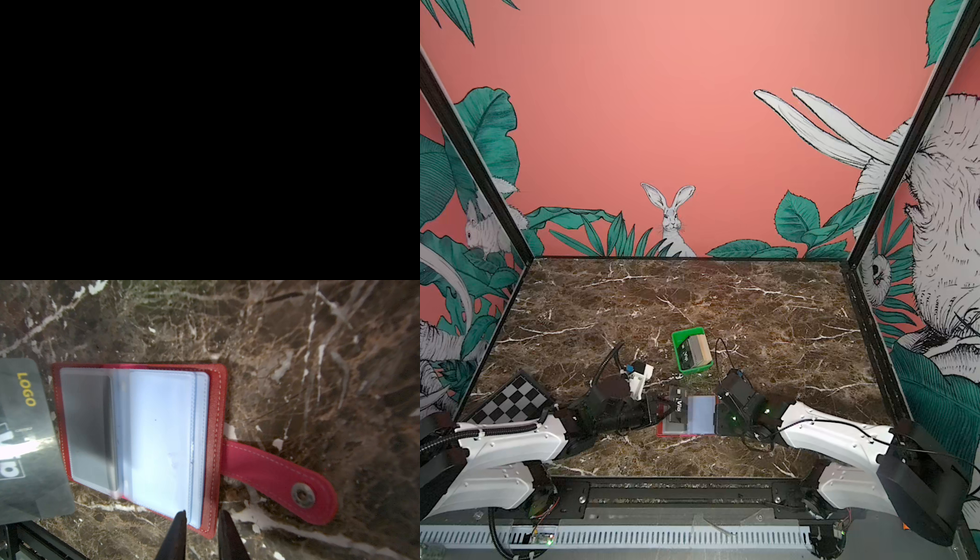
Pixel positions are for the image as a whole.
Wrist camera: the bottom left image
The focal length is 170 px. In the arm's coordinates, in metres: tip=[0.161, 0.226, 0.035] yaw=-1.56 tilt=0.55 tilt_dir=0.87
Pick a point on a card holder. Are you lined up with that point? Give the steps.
Card holder: at (217, 411)
Where the gripper would land: (211, 503)
Error right in the picture ≈ 0.005 m
Error up in the picture ≈ 0.055 m
Picture right, in the arm's axes = (cos(yaw), sin(yaw)) = (cos(-1.56), sin(-1.56)) = (0.011, -1.000)
Picture up, in the arm's axes = (-sin(yaw), cos(yaw)) = (1.000, 0.011)
Move = error right * picture right + error up * picture up = 0.005 * (0.011, -1.000) + 0.055 * (1.000, 0.011) = (0.055, -0.004) m
Goal = tip + move = (0.161, 0.226) + (0.055, -0.004) = (0.216, 0.222) m
Distance to move = sqrt(0.055^2 + (-0.004)^2) = 0.055 m
Lined up (within 0.02 m)? 0.055 >= 0.02, so no
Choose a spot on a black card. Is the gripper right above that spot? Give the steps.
Black card: at (8, 448)
Where the gripper would land: (211, 503)
Error right in the picture ≈ -0.092 m
Error up in the picture ≈ 0.038 m
Picture right, in the arm's axes = (cos(yaw), sin(yaw)) = (cos(-1.56), sin(-1.56)) = (0.011, -1.000)
Picture up, in the arm's axes = (-sin(yaw), cos(yaw)) = (1.000, 0.011)
Move = error right * picture right + error up * picture up = -0.092 * (0.011, -1.000) + 0.038 * (1.000, 0.011) = (0.037, 0.092) m
Goal = tip + move = (0.161, 0.226) + (0.037, 0.092) = (0.198, 0.318) m
Distance to move = sqrt(0.037^2 + 0.092^2) = 0.099 m
Lined up (within 0.02 m)? 0.099 >= 0.02, so no
